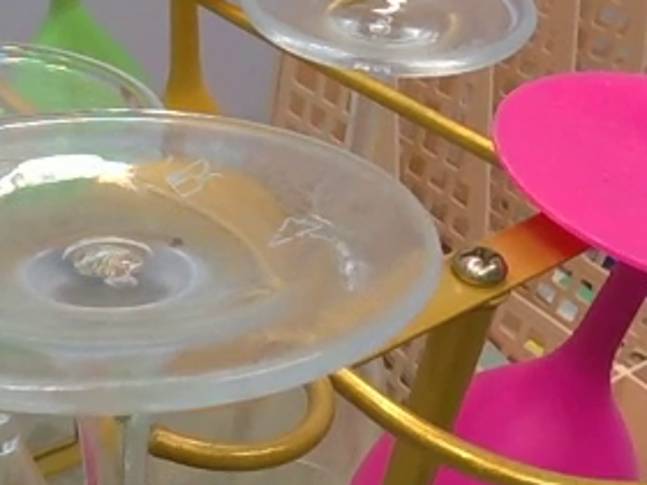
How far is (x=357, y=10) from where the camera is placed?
22.4cm

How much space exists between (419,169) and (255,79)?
25.9cm

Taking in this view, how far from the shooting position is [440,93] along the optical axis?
61.5 centimetres

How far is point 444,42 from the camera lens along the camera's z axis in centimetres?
21.5

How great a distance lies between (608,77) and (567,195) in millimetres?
45

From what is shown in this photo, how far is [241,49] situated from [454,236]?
0.949ft

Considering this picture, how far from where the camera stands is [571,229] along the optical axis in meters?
0.163

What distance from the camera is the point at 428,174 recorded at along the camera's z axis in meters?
0.633

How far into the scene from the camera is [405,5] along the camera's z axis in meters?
0.229

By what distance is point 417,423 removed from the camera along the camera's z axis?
0.170 m

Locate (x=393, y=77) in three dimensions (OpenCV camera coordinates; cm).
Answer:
(1.6, -3.8, 22.4)

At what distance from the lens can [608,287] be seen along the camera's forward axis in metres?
0.199

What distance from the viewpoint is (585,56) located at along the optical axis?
0.717m

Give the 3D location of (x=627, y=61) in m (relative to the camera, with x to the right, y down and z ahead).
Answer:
(0.210, -0.125, 0.696)

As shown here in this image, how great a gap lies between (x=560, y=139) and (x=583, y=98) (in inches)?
0.71

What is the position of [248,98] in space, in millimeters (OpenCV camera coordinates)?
(-71, -130, 844)
